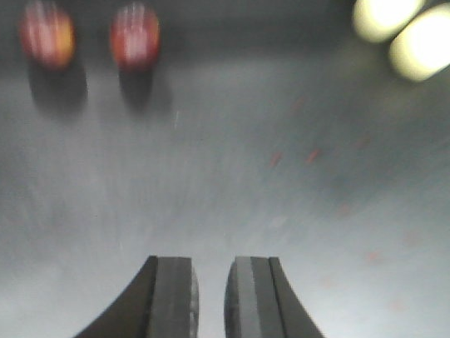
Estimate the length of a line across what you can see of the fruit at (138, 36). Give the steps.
Physical span ≈ 6.2 cm
Endpoints: (110, 36), (159, 36)
Span in pixels = 159 - 110 = 49 px
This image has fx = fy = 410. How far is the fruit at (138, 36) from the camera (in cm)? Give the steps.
Depth = focal length × physical span / span in pixels = 410 × 6.2 / 49 = 51.9 cm
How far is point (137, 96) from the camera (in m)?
0.537
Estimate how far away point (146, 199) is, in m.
0.459
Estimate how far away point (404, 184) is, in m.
0.508
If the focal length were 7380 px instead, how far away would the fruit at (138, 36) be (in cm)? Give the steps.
Depth = focal length × physical span / span in pixels = 7380 × 6.2 / 49 = 933.8 cm
